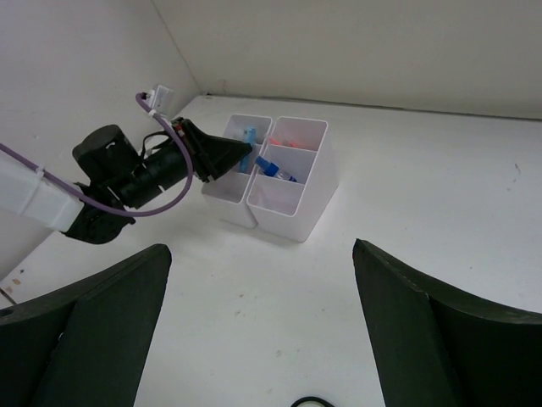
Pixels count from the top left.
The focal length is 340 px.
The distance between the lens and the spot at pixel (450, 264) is 45.0 centimetres.
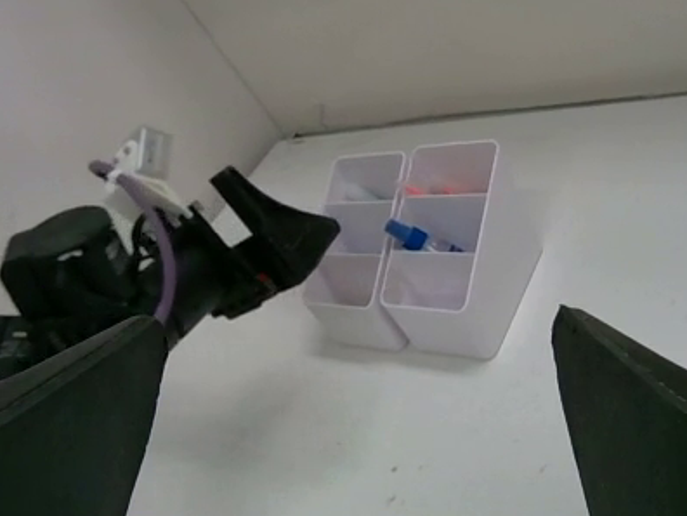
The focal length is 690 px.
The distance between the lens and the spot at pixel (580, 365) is 12.9 centimetres.
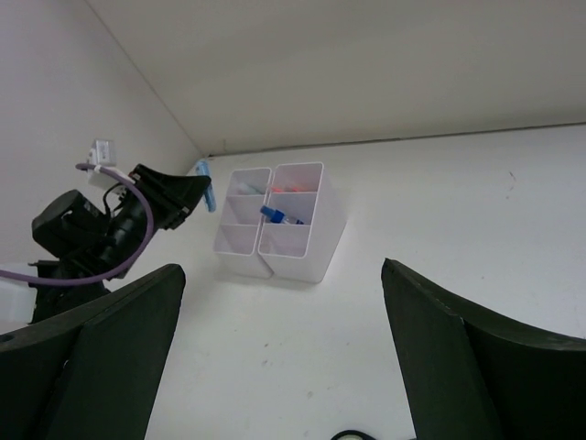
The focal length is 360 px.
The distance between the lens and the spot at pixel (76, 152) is 83.8 centimetres.
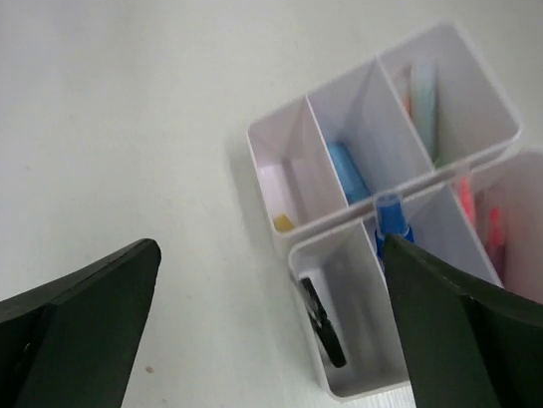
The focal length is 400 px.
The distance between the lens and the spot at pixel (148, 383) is 29.2 centimetres.
